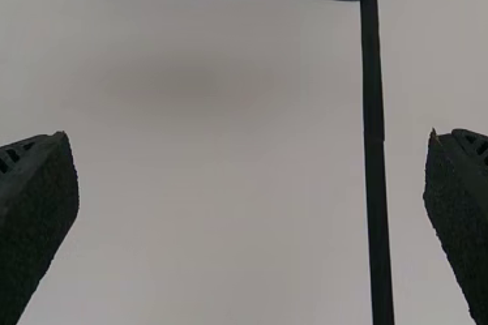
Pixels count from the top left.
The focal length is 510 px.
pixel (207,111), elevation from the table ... 0 mm
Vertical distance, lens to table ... 434 mm
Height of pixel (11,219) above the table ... 345 mm
